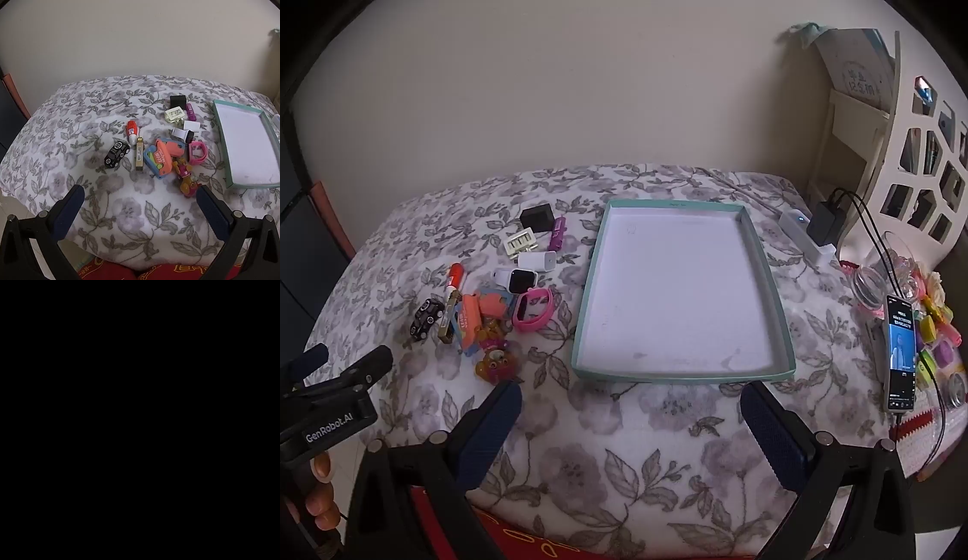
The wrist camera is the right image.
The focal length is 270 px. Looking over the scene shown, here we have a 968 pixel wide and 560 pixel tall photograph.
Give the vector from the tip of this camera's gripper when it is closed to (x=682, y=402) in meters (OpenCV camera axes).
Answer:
(0.053, 0.062, 0.120)

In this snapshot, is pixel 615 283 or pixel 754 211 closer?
pixel 615 283

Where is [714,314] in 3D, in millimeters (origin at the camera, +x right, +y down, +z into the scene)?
(102, 14, 306)

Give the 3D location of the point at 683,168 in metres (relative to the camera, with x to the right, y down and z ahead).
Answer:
(0.126, -0.313, 0.547)

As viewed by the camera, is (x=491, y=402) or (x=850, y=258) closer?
(x=491, y=402)

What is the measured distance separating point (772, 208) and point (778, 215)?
0.019 meters

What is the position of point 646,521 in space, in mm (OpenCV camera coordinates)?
(15, 196, 178)

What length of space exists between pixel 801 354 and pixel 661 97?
56.3 cm

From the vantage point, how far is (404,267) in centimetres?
41.9

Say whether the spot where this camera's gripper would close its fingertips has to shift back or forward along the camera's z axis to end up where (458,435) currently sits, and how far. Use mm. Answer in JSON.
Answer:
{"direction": "back", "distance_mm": 65}

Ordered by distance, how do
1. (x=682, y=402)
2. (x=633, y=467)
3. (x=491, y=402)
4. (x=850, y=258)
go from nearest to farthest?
(x=491, y=402) < (x=633, y=467) < (x=682, y=402) < (x=850, y=258)

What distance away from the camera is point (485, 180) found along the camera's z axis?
0.609m

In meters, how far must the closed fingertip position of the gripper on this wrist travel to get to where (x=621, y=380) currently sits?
0.131

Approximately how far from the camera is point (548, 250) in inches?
15.70

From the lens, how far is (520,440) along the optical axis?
0.230 meters

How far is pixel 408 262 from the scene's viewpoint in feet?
1.395

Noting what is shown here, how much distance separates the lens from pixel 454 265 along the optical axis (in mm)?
370

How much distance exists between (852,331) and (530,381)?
0.430 m

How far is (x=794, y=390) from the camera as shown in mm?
242

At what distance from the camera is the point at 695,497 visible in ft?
0.621

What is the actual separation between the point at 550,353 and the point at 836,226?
17.46 inches

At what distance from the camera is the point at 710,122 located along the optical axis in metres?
0.481

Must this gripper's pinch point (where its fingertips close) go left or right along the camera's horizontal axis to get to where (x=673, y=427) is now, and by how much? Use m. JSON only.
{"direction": "right", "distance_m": 0.042}

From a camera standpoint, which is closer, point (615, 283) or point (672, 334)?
point (672, 334)

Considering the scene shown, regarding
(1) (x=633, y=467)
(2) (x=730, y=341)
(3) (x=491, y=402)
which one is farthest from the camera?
(2) (x=730, y=341)

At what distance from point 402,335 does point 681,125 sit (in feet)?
2.279

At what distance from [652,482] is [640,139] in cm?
64.0
